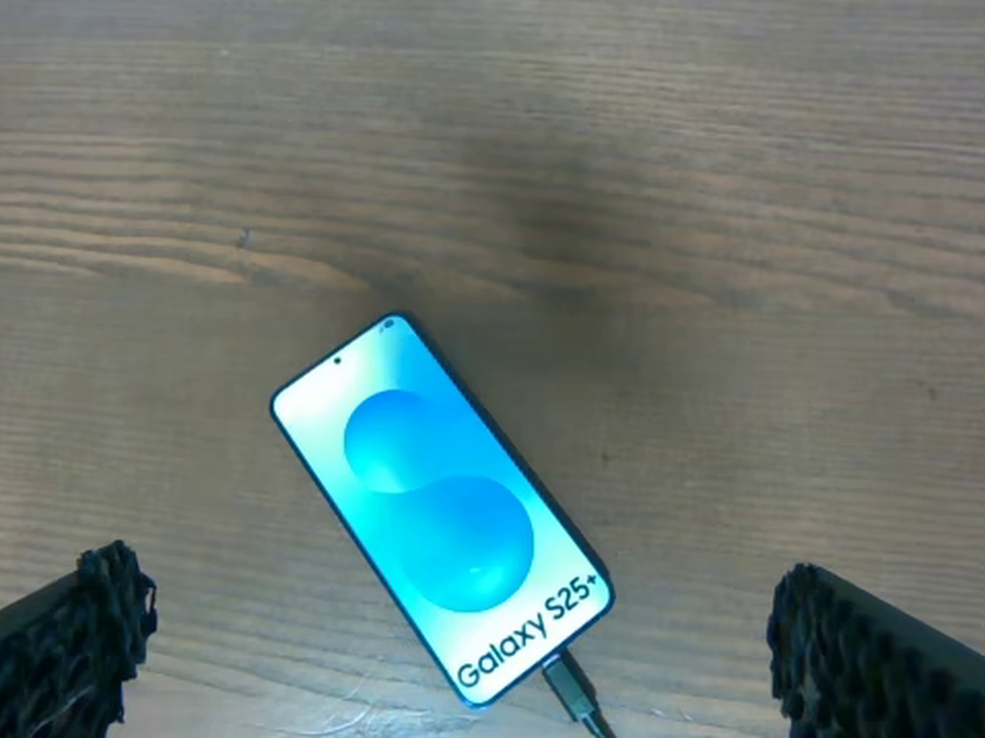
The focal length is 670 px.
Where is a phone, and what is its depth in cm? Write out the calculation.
Location: (487, 565)
Endpoints: (335, 351), (547, 654)
Size in the image = √((547 − 335)² + (654 − 351)²) = 370 px
Real size ≈ 15.2 cm
Distance from the camera = focal length × real size / size in the image = 670 × 15.2 / 370 = 27.5 cm
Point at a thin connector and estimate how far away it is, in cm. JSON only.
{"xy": [565, 675], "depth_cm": 26.2}
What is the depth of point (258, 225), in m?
0.331
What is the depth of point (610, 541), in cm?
27.9
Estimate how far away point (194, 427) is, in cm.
30.1
